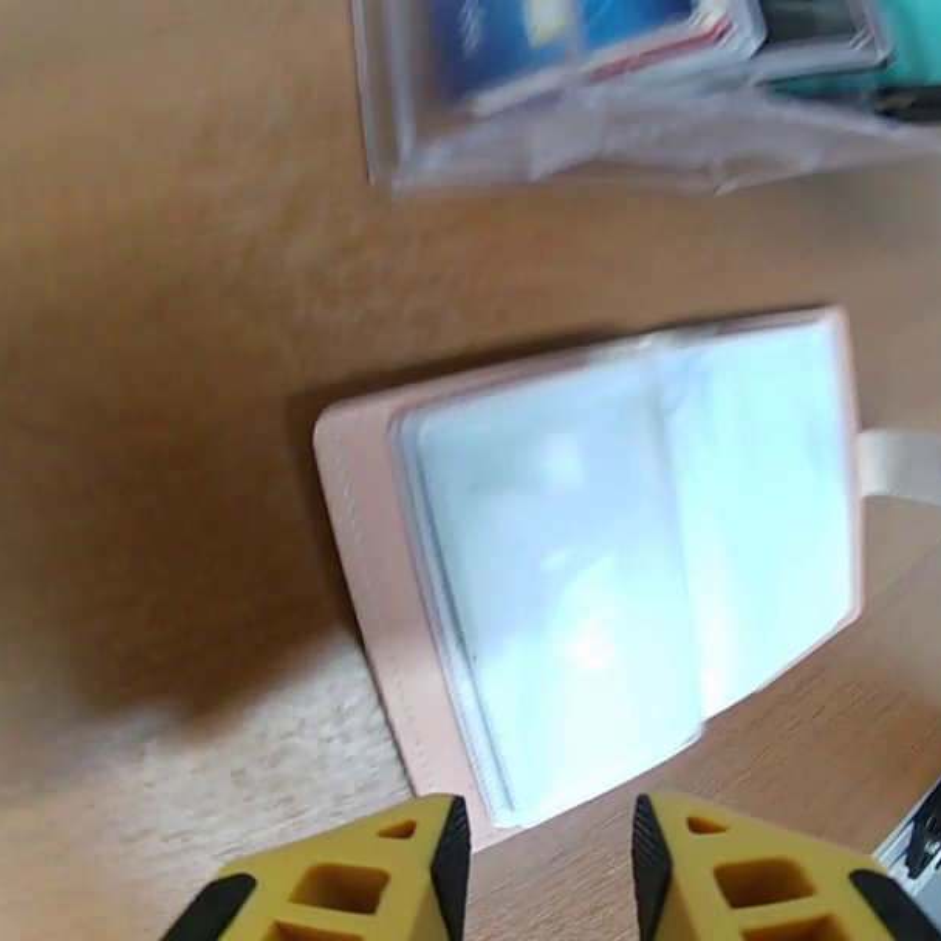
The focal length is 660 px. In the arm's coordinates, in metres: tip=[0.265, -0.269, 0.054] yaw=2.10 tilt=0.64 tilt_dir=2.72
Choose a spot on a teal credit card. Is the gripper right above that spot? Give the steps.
Teal credit card: pixel (935, 76)
Spot straight below the gripper: (461, 701)
Gap right in the image ~ 0.079 m
Gap up in the image ~ 0.136 m
Image right, in the arm's axes = (cos(yaw), sin(yaw)) = (cos(2.10), sin(2.10)) = (-0.505, 0.863)
Image up, in the arm's axes = (-sin(yaw), cos(yaw)) = (-0.863, -0.505)
Move = gap right * image right + gap up * image up = 0.079 * (-0.505, 0.863) + 0.136 * (-0.863, -0.505) = (-0.157, -0.001) m
Goal = tip + move = (0.265, -0.269) + (-0.157, -0.001) = (0.108, -0.270) m
Length of the move = sqrt((-0.157)**2 + (-0.001)**2) = 0.157 m
Lined up (within 0.02 m)? 0.157 >= 0.02, so no
